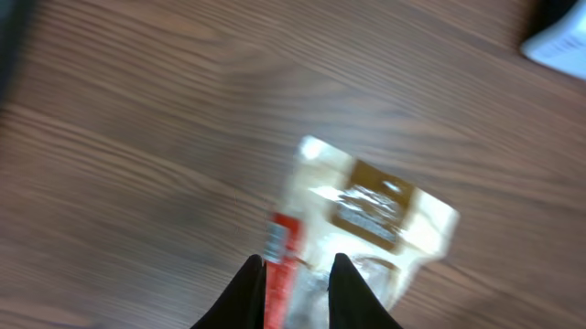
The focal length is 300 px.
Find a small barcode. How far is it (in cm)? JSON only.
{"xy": [277, 229], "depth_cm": 26.5}
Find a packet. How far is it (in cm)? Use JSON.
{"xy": [352, 211], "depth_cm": 26.0}
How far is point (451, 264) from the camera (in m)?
0.29
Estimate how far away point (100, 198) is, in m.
0.26
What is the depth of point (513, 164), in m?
0.29
